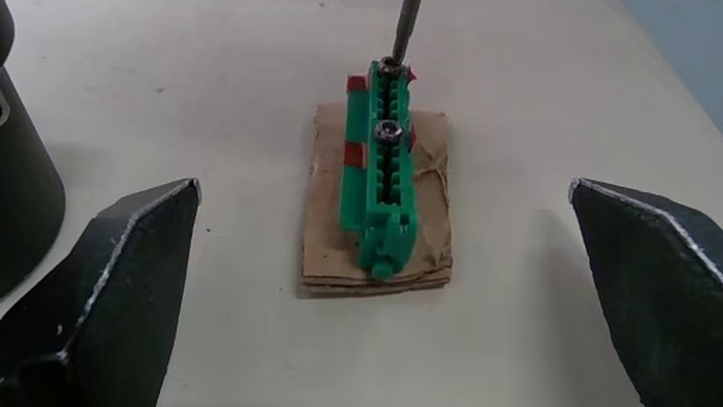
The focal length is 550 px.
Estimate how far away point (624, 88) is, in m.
0.142
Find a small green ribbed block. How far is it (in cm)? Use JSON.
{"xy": [379, 212], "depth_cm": 9.3}
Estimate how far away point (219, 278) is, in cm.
10.1
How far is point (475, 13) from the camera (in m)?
0.167
